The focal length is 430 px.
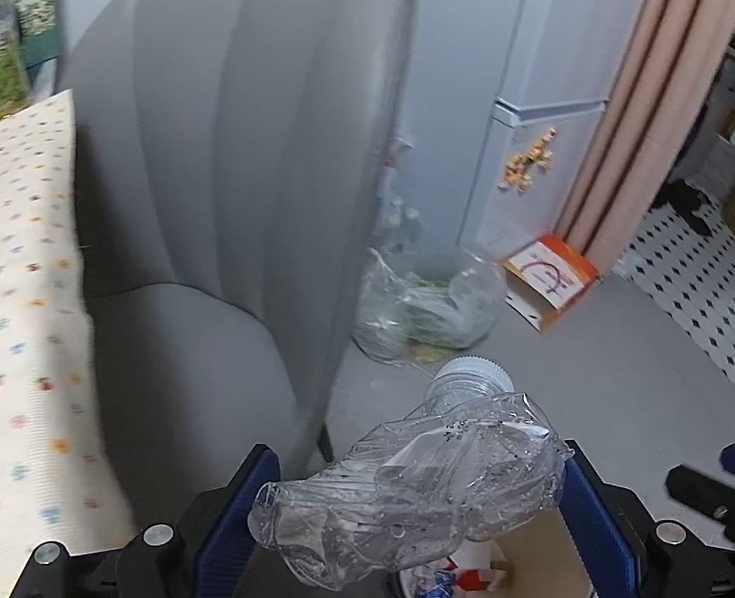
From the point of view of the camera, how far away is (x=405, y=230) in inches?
42.46

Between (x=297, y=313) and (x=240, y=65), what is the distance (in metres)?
0.270

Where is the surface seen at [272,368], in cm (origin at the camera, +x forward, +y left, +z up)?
(50.0, 11.4, -8.1)

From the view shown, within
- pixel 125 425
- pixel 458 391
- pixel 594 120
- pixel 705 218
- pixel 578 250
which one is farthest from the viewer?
pixel 705 218

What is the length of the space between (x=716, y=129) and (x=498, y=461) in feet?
9.064

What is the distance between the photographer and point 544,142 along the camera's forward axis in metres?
0.862

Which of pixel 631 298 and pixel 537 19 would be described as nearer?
pixel 537 19

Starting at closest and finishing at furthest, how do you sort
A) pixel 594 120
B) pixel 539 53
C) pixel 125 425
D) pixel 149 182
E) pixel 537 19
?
pixel 125 425, pixel 149 182, pixel 537 19, pixel 539 53, pixel 594 120

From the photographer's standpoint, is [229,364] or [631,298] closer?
[229,364]

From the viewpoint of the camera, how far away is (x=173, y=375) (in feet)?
1.585

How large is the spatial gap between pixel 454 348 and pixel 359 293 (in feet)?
2.236

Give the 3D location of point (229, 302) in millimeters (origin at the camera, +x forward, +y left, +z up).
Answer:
(566, 189, -2)

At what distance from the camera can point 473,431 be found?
0.363 feet

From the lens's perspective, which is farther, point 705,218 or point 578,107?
point 705,218

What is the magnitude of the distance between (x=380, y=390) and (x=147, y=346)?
1.934 feet

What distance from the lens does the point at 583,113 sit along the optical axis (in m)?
0.891

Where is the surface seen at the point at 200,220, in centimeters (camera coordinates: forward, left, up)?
(50.7, 21.1, 10.1)

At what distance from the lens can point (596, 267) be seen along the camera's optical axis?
3.961ft

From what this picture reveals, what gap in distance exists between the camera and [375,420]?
0.927 metres

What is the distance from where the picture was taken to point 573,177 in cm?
108.5

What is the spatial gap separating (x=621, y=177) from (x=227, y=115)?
3.439 feet

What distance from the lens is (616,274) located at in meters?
1.321

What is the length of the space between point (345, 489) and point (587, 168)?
48.62 inches
